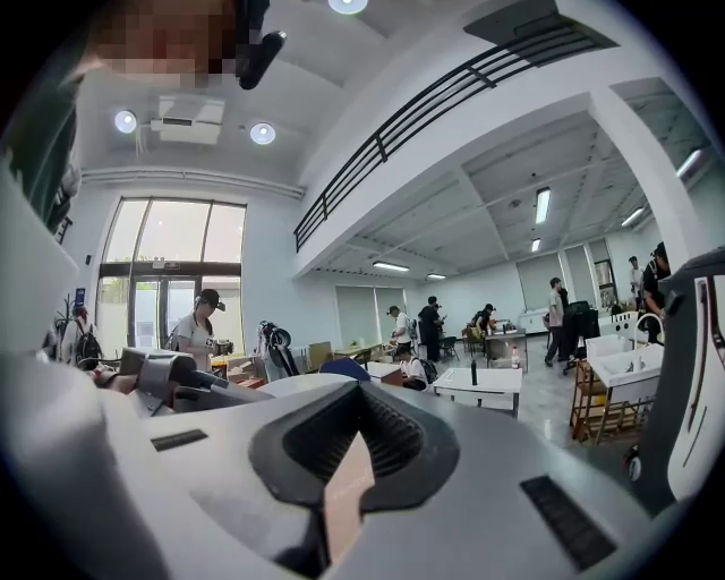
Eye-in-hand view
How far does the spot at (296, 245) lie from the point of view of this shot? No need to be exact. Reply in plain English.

From the lens, the spot at (296, 245) is about 13 ft away.

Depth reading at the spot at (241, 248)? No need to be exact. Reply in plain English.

The camera is separated from the spot at (241, 248) by 11 ft.

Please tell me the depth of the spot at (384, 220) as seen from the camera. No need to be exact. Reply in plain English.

The spot at (384, 220) is at a depth of 8 ft.

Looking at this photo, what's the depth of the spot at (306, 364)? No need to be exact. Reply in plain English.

The distance between the camera and the spot at (306, 364) comes out to 12 ft.

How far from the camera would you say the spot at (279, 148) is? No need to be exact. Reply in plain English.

The depth at the spot at (279, 148) is 10 ft.

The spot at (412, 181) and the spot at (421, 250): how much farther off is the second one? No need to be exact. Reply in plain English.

The additional distance from the camera to the spot at (421, 250), beyond the spot at (412, 181), is 8 ft.

